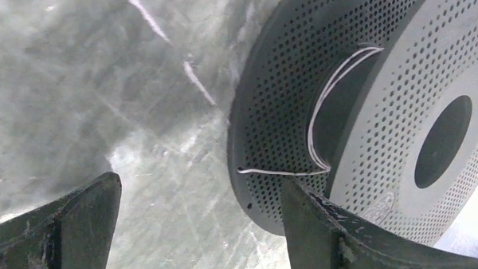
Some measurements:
To bring the tool in line with the black round two-flanged plastic spool @ 342,9, nudge it right.
Along the tool axis, the black round two-flanged plastic spool @ 342,9 sits beyond the tool tip by 100mm.
The perforated flange @ 454,65 sits 125mm from the gripper's fingertips.
